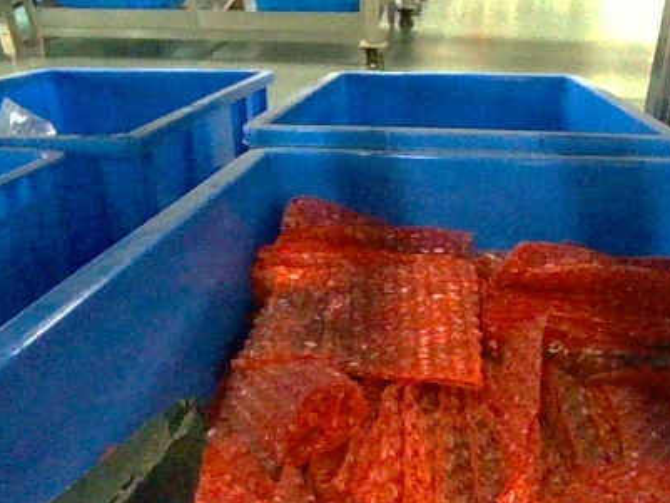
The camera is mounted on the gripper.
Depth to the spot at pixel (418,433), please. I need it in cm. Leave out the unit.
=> 31.4
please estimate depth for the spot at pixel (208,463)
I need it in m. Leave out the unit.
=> 0.266
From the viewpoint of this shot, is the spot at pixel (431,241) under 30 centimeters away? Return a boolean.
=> false
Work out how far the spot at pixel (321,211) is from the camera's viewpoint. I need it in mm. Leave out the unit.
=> 482
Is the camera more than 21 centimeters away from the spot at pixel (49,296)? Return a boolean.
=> true
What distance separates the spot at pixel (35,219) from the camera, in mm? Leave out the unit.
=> 509
